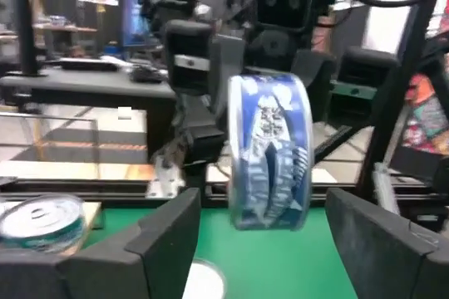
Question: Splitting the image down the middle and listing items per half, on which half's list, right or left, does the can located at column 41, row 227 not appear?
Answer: Right

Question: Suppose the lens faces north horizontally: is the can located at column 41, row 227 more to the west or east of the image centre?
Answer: West

